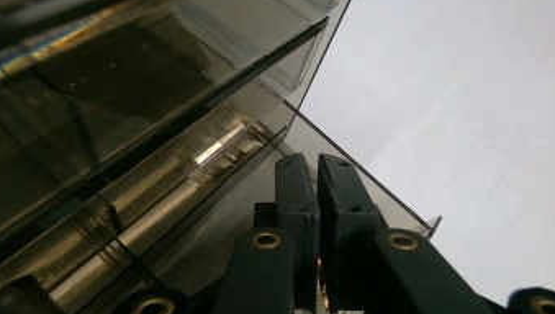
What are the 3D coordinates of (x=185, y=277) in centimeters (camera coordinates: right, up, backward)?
(-3.3, -4.3, -12.7)

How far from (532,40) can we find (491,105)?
0.333ft

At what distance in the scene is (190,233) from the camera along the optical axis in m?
0.135

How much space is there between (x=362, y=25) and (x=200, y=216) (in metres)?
0.166

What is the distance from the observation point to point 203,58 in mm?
64

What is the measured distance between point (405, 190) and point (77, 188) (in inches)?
5.81

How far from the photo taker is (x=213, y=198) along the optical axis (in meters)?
0.143

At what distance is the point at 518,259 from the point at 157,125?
0.586ft

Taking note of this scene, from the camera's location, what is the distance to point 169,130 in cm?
7.3

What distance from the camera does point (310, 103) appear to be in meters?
0.186

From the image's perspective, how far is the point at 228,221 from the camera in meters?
0.141

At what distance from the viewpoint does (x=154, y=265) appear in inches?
4.95

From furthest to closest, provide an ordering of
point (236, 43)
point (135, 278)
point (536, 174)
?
1. point (536, 174)
2. point (135, 278)
3. point (236, 43)

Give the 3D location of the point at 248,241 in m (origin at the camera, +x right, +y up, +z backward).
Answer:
(-0.006, -0.017, -0.071)

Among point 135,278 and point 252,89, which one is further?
point 135,278

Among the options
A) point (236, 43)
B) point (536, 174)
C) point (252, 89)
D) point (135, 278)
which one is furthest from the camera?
point (536, 174)

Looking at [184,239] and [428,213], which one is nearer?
[184,239]

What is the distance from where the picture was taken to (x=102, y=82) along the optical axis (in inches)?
1.87

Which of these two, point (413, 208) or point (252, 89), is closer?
point (252, 89)

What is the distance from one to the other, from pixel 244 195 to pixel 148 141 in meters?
0.082

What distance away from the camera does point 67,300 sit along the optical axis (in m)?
0.107

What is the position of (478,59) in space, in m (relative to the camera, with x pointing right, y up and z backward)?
(0.138, 0.067, -0.243)

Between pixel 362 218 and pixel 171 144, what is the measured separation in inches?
1.80
